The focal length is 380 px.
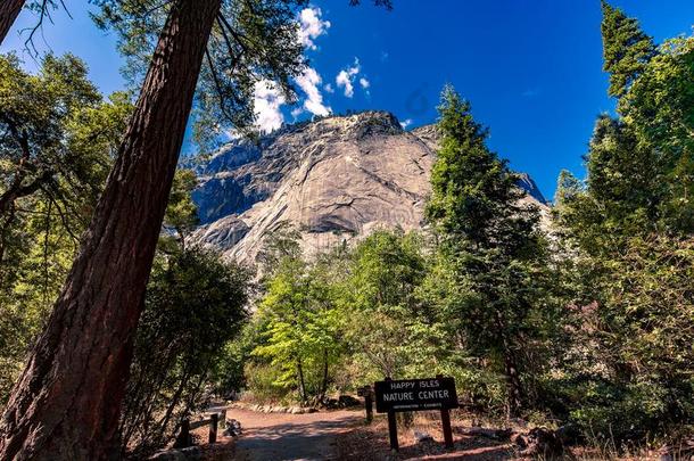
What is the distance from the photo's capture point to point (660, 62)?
574 inches

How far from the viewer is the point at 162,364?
6.96 meters

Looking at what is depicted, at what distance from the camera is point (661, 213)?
32.0ft

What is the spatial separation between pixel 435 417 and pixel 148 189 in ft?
33.7

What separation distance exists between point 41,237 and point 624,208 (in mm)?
16964

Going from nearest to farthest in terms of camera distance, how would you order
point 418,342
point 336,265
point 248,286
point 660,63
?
point 248,286 → point 418,342 → point 660,63 → point 336,265

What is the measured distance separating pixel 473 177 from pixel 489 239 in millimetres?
2169

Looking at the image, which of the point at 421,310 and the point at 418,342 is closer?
the point at 418,342

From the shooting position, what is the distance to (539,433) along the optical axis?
673 cm

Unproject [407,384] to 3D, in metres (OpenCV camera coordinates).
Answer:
(1.19, 2.99, 7.31)

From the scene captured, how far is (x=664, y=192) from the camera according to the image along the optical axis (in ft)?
33.4

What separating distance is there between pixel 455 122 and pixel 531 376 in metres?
8.73

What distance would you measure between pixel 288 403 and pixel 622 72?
80.7 feet

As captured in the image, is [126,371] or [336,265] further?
[336,265]

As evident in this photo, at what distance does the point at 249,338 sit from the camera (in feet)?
85.0

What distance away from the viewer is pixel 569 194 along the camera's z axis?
15055 mm

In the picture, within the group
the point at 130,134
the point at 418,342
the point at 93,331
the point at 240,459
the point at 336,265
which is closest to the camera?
the point at 93,331

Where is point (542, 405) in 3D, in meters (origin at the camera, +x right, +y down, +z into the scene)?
(5.86, 5.26, 11.27)

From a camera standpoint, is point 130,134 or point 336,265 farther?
point 336,265

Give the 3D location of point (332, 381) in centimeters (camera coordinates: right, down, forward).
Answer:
(-80, 852, 2112)

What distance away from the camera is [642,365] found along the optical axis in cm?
839

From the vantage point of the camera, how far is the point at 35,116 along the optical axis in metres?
7.04

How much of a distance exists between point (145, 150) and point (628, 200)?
42.5ft
